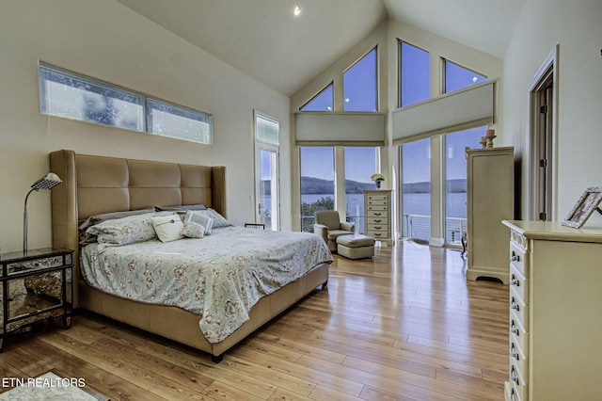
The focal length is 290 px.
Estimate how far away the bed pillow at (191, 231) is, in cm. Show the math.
Endpoints: (182, 230), (204, 230)
Real span ~ 26.2 cm
Apparent span = 204 - 182 = 22 px
Distance = focal length * real span / apparent span = 290 * 26.2 / 22 = 345.4 cm
